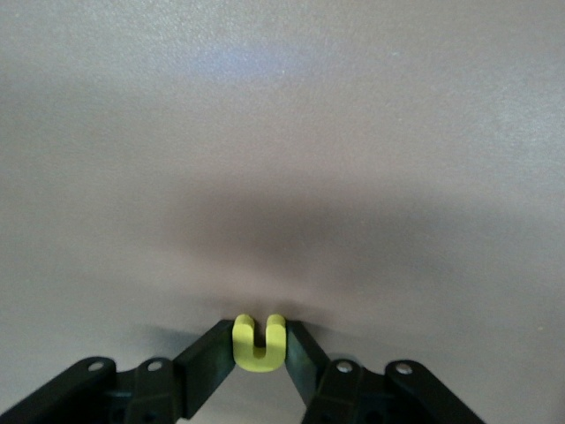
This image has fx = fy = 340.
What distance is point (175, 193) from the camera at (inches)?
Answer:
5.4
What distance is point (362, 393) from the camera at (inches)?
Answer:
4.0
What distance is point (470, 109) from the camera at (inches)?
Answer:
5.1
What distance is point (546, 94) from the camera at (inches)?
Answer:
5.1
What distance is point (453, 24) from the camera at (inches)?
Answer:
4.8
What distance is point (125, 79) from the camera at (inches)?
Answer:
5.0
